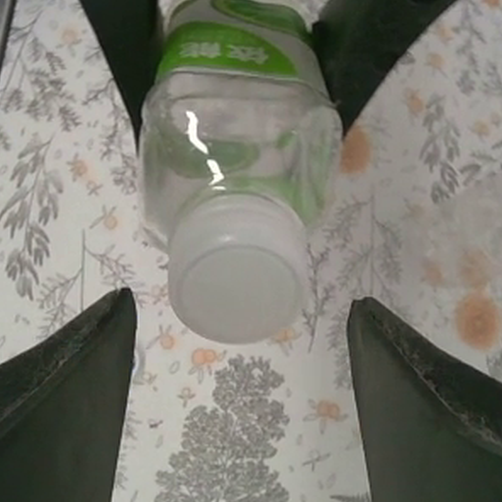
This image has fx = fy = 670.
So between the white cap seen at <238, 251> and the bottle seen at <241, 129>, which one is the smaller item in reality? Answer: The white cap
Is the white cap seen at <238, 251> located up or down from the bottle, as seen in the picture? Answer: Down
